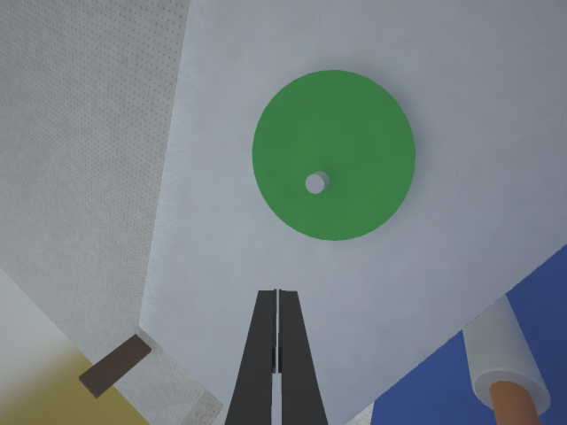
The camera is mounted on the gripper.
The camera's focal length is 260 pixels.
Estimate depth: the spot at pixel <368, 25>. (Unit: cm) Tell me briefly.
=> I'd say 34 cm.
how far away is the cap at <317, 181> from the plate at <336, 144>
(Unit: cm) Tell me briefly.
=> They're about 6 cm apart.
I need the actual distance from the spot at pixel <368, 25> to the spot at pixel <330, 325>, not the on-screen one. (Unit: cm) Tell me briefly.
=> Approximately 50 cm.
